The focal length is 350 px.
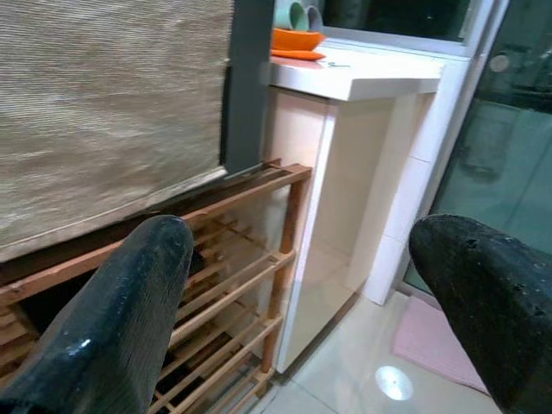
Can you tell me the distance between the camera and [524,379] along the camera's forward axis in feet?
0.208

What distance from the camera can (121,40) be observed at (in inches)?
11.43

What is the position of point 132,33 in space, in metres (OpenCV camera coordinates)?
(-0.123, -0.147, 0.296)

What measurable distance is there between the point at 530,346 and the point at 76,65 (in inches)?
12.57

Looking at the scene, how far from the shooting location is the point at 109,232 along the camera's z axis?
1.191 ft

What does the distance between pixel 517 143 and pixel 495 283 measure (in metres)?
1.179

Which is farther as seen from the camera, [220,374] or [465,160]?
[465,160]

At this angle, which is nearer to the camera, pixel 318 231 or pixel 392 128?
pixel 318 231

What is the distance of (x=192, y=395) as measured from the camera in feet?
1.978

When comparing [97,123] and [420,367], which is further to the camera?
[420,367]

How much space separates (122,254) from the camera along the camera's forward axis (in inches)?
2.93

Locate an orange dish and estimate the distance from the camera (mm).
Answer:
(297, 39), 864 mm

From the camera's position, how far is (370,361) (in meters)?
0.995

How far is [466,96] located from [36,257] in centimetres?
107.7

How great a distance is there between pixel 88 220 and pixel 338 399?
2.708ft

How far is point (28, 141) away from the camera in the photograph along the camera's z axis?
0.262 metres

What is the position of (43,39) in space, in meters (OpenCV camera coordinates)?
(-0.167, -0.119, 0.248)

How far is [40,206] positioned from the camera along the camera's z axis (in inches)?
11.20
